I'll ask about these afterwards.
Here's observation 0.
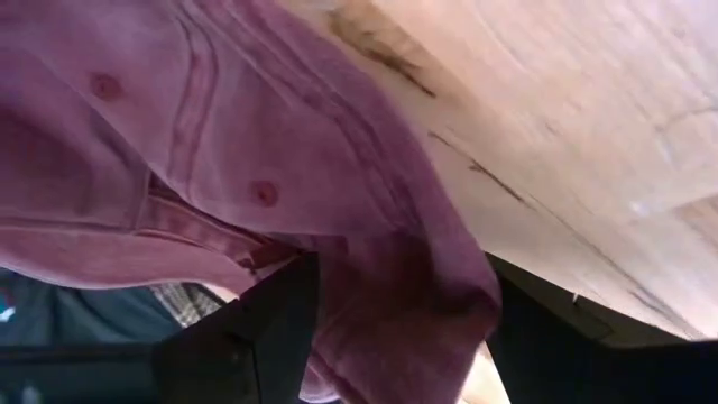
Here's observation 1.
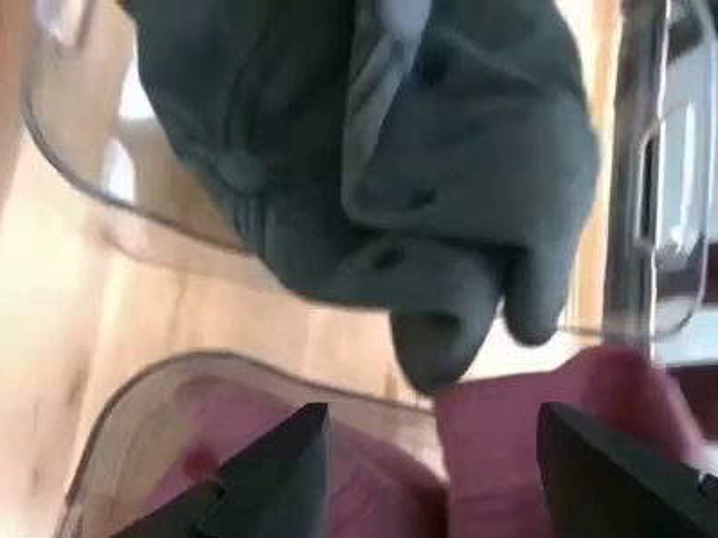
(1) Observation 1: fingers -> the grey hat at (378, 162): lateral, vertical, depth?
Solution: Looks like 13 mm left, 40 mm up and 77 mm forward.
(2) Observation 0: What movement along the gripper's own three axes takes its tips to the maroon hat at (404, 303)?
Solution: 1 mm right, 9 mm down and 7 mm back in the hand's frame.
